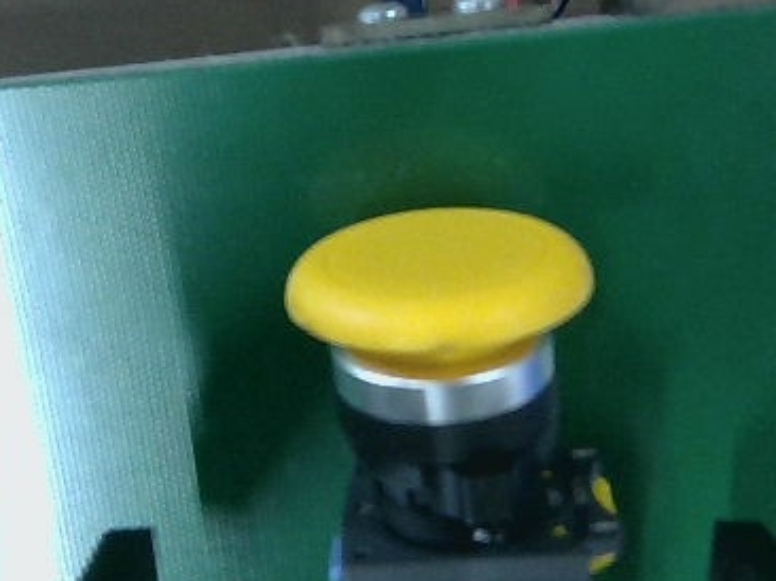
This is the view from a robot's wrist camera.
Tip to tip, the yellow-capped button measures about 39 millimetres.
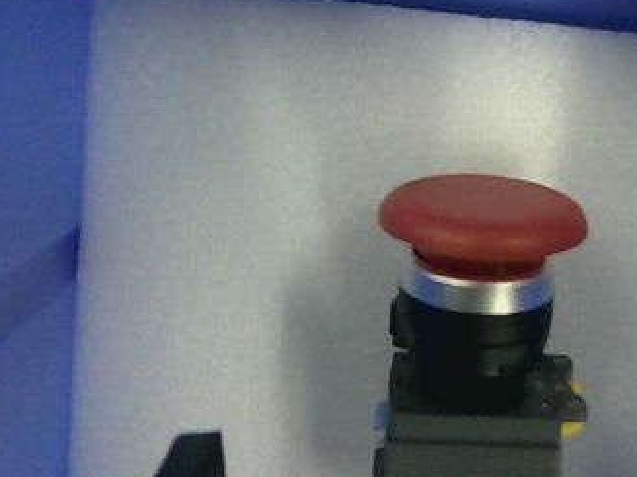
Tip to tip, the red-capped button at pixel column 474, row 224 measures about 39 millimetres.
